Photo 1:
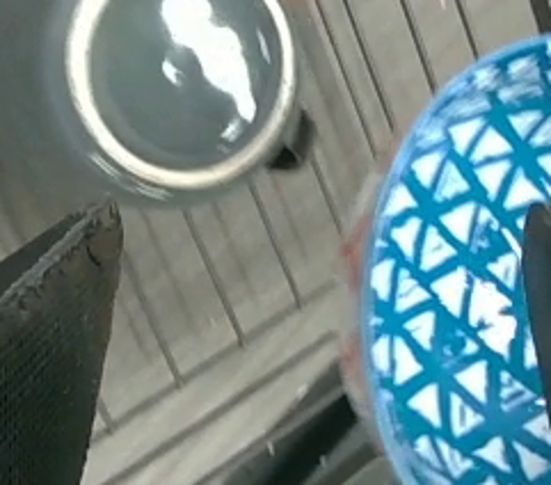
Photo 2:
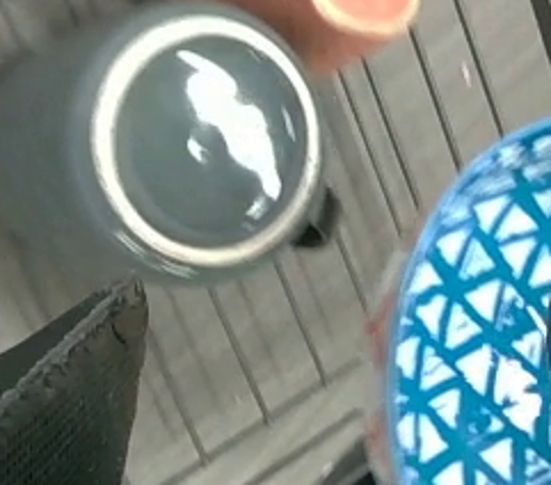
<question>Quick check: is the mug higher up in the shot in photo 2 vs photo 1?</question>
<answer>no</answer>
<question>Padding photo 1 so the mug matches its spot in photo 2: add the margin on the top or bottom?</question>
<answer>top</answer>
